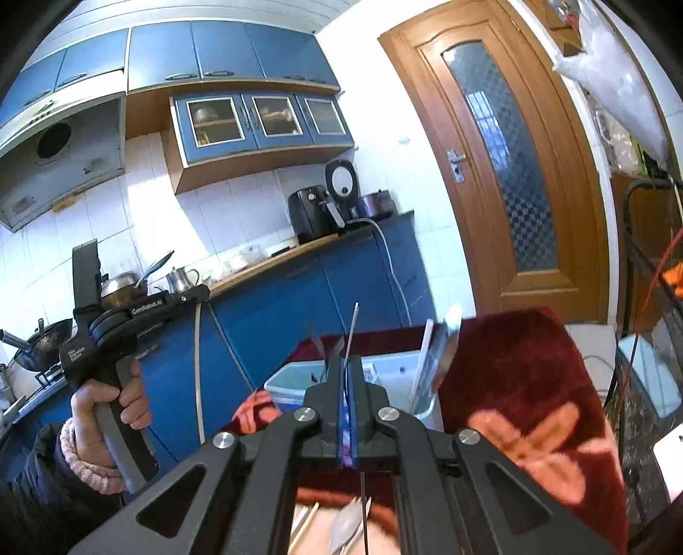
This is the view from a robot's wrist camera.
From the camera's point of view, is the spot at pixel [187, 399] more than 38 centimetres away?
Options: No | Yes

Yes

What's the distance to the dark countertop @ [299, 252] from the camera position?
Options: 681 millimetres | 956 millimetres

956 millimetres

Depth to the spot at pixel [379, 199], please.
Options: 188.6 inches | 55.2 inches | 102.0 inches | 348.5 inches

55.2 inches

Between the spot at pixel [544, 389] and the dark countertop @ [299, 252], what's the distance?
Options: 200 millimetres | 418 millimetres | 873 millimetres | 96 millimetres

873 millimetres

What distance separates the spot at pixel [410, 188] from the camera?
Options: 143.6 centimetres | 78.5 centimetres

143.6 centimetres

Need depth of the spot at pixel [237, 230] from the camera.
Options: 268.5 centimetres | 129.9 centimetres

129.9 centimetres

